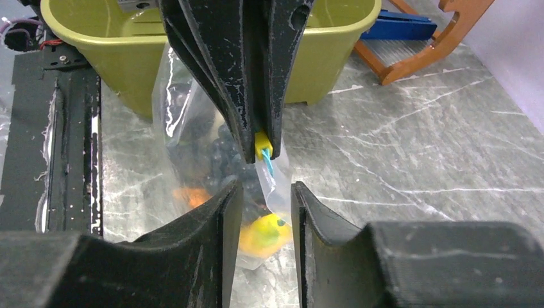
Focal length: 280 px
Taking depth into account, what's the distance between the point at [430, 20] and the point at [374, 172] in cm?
37.7
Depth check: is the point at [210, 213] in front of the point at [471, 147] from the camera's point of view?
yes
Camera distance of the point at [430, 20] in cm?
56.5
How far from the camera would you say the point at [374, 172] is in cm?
41.8
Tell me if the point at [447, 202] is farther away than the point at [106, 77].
yes
